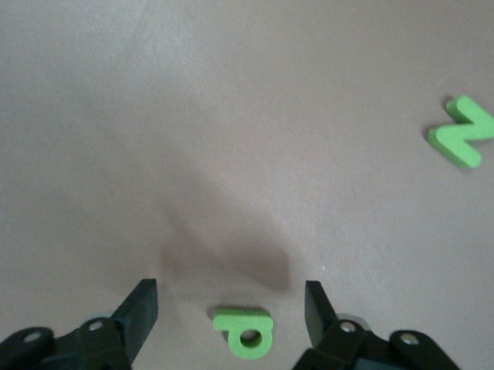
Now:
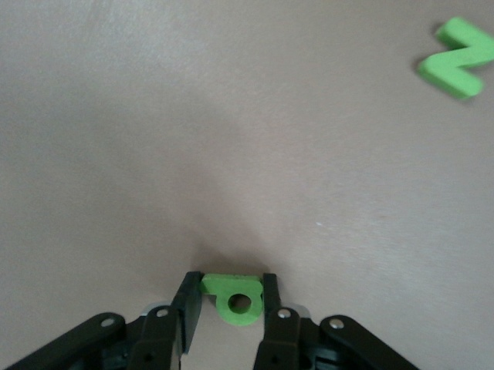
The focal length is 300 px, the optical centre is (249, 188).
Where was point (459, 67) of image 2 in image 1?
[463, 140]
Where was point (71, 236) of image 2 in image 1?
[82, 256]
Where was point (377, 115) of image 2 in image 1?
[387, 173]
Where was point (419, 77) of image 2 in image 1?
[428, 143]
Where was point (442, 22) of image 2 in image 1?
[453, 97]
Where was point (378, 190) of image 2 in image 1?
[380, 242]
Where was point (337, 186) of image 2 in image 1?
[344, 234]
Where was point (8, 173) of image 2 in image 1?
[25, 187]
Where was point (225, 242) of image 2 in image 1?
[233, 277]
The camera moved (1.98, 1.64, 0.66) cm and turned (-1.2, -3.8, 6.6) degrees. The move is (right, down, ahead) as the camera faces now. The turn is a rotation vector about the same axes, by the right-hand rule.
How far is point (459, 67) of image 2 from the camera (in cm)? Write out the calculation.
Same point in image 1: (463, 140)
Lens distortion: small
With the camera's turn undone = (463, 140) rotated by (1.2, 3.8, -6.6) degrees = (488, 104)
Disparity in y = 104 − 67 = 37 px
Pixels from centre = 104 − 188 = -84 px
Depth = (focal length × move down − pixels from centre × move ahead) ÷ disparity = (300 × 1.64 − (-84) × 0.66) ÷ 37 = (492 − (-55.44)) ÷ 37 = 547.44 ÷ 37 = 14.8 cm
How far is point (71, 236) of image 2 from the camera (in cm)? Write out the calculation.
Same point in image 1: (82, 256)
Lens distortion: small
With the camera's turn undone = (82, 256) rotated by (1.2, 3.8, -6.6) degrees = (116, 264)
Disparity in x = 116 − 71 = 45 px
Pixels from centre = 116 − 249 = -133 px
Depth = (focal length × move right − pixels from centre × move ahead) ÷ disparity = (300 × 1.98 − (-133) × 0.66) ÷ 45 = (594 − (-87.78)) ÷ 45 = 681.78 ÷ 45 = 15.2 cm
